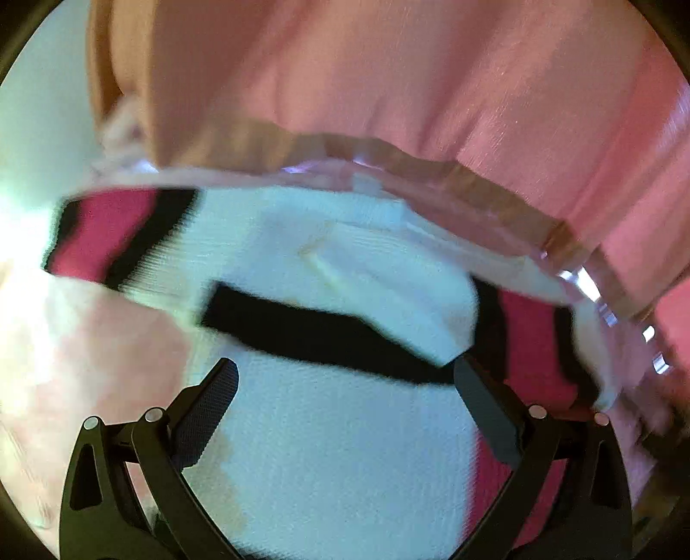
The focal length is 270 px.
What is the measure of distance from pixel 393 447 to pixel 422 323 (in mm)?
107

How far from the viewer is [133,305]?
0.181 m

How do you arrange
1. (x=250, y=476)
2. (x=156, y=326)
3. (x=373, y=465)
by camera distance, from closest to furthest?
1. (x=250, y=476)
2. (x=373, y=465)
3. (x=156, y=326)

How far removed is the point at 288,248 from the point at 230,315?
83 millimetres

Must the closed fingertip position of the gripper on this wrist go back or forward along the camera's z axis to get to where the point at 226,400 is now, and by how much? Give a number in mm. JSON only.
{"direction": "back", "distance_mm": 40}

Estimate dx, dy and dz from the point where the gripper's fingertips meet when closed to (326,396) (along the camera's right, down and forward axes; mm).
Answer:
(-13, 42, 33)

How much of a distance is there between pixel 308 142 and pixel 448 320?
25.1 cm

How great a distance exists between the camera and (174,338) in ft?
0.584

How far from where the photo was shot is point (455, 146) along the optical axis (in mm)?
266

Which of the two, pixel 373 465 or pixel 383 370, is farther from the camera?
pixel 383 370

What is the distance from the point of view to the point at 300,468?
131mm

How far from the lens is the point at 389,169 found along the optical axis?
32.2cm

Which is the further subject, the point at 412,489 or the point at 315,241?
the point at 315,241

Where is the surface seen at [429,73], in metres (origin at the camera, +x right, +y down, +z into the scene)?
(0.082, -0.206, 0.191)

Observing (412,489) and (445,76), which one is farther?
(445,76)

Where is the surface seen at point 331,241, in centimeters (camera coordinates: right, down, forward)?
(-1.4, -3.9, 25.1)

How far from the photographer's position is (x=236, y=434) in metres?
0.134

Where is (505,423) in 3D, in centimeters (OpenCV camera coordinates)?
(4.8, 4.3, 6.0)

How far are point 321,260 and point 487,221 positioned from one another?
0.267 m

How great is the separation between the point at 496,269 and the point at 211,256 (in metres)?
0.318

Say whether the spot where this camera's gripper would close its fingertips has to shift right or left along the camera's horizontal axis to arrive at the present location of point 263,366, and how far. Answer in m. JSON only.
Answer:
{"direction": "left", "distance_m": 0.056}

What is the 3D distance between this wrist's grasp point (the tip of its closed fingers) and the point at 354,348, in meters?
0.062

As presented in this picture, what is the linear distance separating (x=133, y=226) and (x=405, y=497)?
13.16 inches

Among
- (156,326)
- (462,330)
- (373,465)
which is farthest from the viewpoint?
(462,330)

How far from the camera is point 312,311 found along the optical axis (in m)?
0.202

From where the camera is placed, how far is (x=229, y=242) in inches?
8.70

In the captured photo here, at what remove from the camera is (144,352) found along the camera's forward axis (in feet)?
0.535
